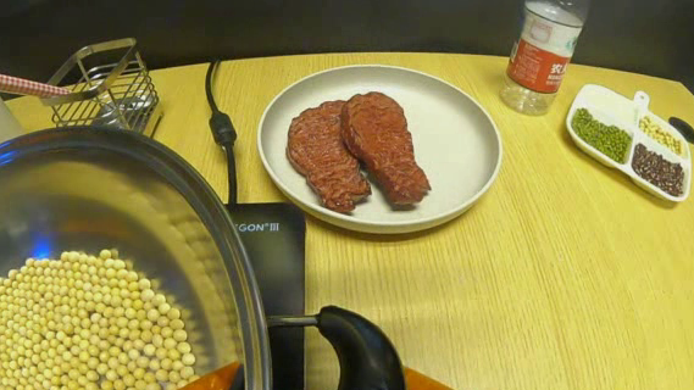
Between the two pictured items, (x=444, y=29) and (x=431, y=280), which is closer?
(x=431, y=280)

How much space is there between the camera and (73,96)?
0.274 m

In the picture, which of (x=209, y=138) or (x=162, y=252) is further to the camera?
(x=209, y=138)

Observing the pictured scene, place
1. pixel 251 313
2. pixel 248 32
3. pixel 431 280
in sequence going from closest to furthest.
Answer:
pixel 251 313 → pixel 431 280 → pixel 248 32

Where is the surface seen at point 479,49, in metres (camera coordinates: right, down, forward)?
(0.186, -0.226, 0.485)

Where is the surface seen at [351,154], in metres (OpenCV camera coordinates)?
(0.005, -0.039, 0.330)

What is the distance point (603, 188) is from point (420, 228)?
0.676 feet

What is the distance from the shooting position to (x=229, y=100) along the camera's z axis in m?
0.410

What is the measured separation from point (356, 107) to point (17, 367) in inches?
13.43

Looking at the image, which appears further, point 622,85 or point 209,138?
point 622,85

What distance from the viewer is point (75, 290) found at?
180mm

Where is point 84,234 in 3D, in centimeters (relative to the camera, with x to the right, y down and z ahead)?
(-15.7, 2.6, 19.7)

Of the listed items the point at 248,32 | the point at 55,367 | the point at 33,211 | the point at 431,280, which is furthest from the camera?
the point at 248,32

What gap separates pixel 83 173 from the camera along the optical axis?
181 millimetres

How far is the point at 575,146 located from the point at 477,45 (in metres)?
0.215

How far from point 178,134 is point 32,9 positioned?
30.2cm

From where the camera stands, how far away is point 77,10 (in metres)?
0.347

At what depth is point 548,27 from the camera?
0.311 metres

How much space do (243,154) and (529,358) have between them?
30.5 cm

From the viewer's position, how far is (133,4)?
0.367 m

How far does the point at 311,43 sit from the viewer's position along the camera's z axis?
18.50 inches

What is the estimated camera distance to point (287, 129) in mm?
354

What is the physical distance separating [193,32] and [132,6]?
90 millimetres
